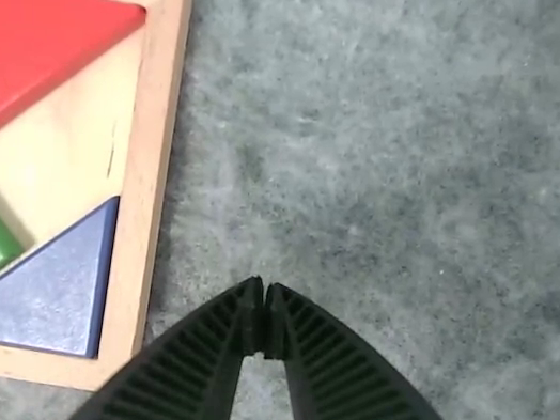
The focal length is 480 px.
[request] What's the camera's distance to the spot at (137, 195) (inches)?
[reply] 5.5 in.
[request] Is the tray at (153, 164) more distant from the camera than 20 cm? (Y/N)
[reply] N.
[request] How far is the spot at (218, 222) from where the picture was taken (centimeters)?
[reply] 15.0 cm.
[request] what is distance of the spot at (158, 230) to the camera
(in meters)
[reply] 0.151 m.
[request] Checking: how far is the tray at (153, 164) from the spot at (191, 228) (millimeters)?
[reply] 24 mm.
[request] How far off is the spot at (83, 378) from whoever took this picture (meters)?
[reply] 0.146 m.
